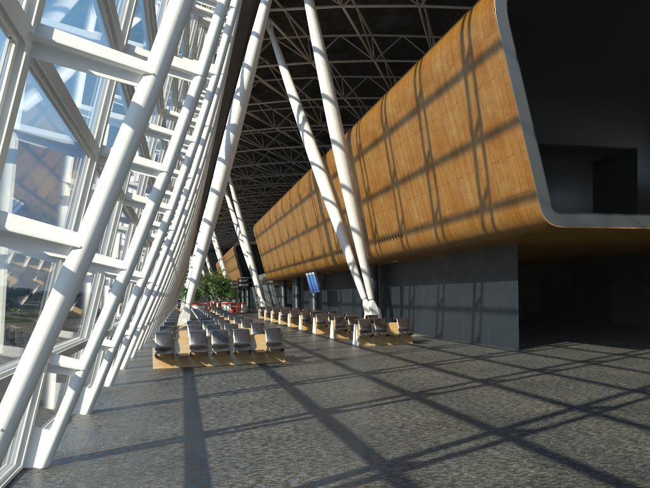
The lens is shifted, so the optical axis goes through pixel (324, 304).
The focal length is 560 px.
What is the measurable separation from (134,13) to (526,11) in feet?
34.4

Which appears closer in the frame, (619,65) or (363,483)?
(363,483)

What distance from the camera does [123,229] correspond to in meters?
9.81

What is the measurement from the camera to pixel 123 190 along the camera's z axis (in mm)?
8476

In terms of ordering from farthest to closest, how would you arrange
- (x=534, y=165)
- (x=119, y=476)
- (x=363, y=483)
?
(x=534, y=165), (x=119, y=476), (x=363, y=483)

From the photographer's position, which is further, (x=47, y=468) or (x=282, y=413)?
(x=282, y=413)

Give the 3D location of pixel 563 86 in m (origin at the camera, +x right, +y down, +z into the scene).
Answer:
(7.96, -7.29, 18.68)

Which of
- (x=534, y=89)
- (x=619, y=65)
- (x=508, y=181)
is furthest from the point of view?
(x=534, y=89)

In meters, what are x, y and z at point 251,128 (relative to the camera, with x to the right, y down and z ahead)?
(-6.78, -16.27, 51.74)

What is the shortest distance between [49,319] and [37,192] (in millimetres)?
1571

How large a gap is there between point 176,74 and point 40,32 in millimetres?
2931

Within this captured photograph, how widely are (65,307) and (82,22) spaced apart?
102 inches

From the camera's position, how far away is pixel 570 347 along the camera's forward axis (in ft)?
53.9

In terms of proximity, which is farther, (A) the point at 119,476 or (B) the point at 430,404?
(B) the point at 430,404

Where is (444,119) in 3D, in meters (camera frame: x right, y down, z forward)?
(3.12, -4.83, 14.59)

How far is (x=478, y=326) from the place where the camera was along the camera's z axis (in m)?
18.1

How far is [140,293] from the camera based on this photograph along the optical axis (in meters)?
8.52

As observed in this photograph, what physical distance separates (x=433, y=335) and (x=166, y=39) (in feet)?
62.3

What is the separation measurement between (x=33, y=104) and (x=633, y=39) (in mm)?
16491

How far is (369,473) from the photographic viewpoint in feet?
17.5

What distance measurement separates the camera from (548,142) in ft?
61.4

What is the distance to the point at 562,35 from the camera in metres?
14.6

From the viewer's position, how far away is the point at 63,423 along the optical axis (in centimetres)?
577
